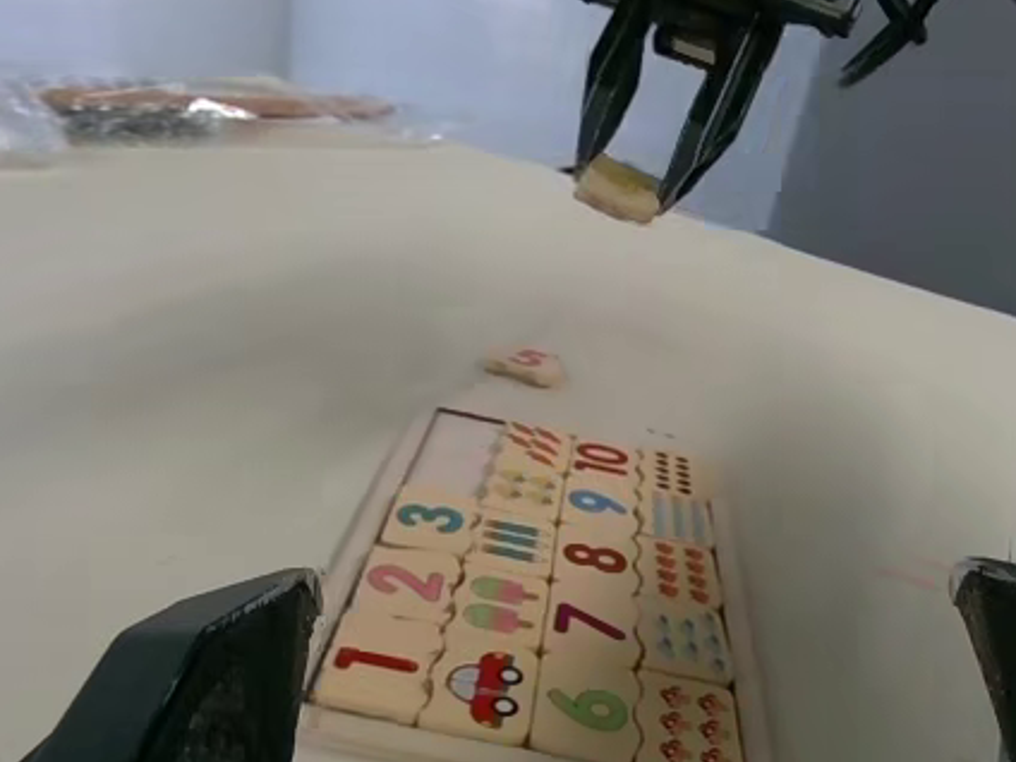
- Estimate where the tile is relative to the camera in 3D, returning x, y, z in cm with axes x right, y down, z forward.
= -4.3, 2.7, 27.8
